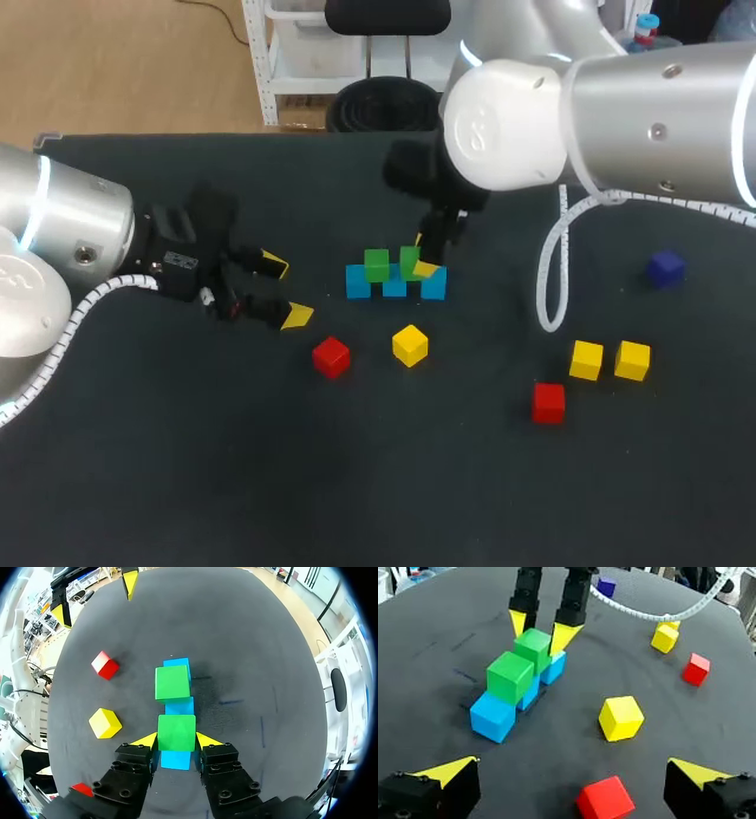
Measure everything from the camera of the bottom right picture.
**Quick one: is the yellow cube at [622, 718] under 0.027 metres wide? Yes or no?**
no

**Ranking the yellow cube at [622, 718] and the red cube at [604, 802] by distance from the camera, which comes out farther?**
yellow cube

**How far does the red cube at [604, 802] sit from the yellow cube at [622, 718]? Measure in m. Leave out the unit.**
0.084

